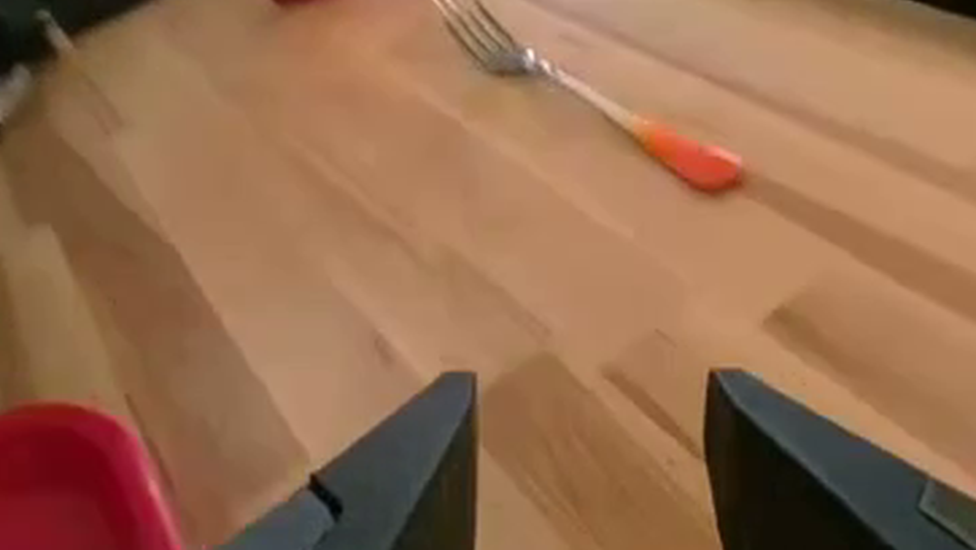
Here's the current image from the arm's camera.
Q1. How far is it from the fingertips to the tray at (25, 502)?
A1. approximately 10.4 in

